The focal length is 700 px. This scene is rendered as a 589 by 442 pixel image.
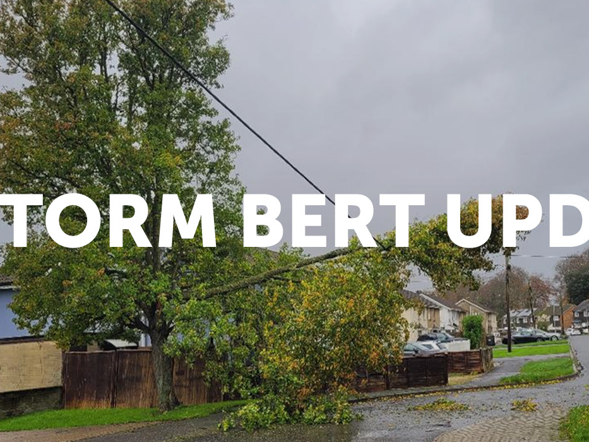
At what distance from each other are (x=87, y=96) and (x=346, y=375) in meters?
11.0

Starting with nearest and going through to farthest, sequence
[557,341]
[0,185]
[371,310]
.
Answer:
[371,310]
[0,185]
[557,341]

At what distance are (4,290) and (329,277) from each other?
21.8 meters

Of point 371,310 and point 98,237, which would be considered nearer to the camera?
point 371,310

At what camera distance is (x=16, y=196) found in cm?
2049

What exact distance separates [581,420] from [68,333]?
14.2 metres

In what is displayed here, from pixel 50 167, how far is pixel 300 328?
8.53 m

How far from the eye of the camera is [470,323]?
41793 millimetres

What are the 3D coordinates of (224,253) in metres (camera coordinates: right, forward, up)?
(-2.24, 22.76, -1.05)

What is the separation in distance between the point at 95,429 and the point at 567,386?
14416 mm

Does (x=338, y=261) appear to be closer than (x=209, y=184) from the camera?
Yes

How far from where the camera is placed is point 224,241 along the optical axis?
73.8 ft

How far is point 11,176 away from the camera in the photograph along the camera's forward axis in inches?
793

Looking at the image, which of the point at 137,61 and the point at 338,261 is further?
the point at 137,61

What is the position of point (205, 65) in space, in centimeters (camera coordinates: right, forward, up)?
(-286, 2287, 502)

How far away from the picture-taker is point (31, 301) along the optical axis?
19754 millimetres

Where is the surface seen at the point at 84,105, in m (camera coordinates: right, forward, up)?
(-6.01, 20.66, 3.32)

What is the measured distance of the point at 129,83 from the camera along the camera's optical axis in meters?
22.7

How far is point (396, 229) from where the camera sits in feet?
57.7

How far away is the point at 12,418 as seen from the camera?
2224 cm

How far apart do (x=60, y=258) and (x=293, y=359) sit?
23.3 feet

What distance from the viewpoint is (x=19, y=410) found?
74.8ft

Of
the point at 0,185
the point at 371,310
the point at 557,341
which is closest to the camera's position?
the point at 371,310
